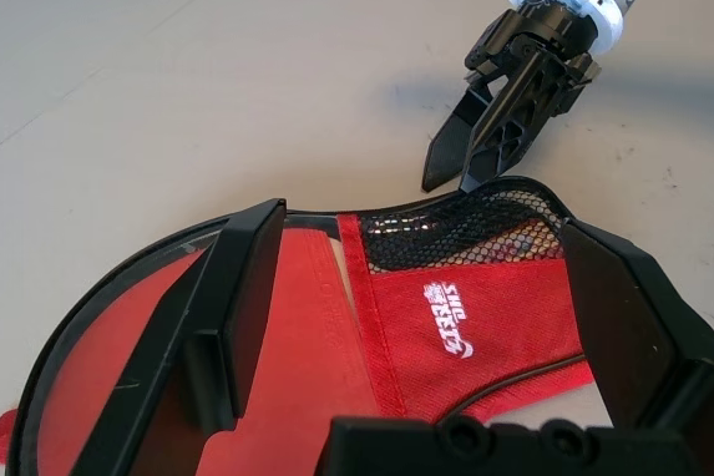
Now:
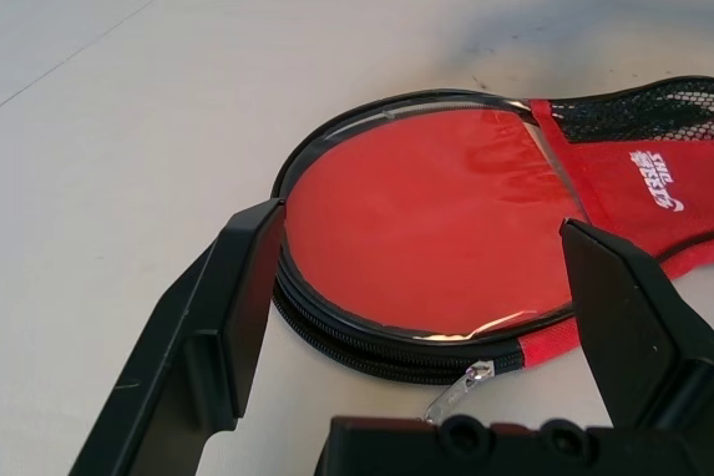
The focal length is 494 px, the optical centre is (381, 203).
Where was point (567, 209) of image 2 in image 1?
[353, 361]
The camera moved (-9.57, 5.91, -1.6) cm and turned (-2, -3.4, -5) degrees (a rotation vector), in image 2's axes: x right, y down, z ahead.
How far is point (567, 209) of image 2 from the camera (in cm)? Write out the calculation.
Match in image 1: (353, 361)
Lens distortion: small
Corrected for the turn = (353, 361) rotated by (2, 3.4, 5) degrees = (370, 340)
Shift in x = 370 − 567 = -197 px
Pixels from centre = 370 − 381 = -11 px
Depth = (focal length × move right − pixels from centre × move ahead) / shift = (494 × (-9.57) − (-11) × (-1.6)) / (-197) = (-4727.58 − 17.6) / (-197) = -4745.18 / (-197) = 24.1 cm
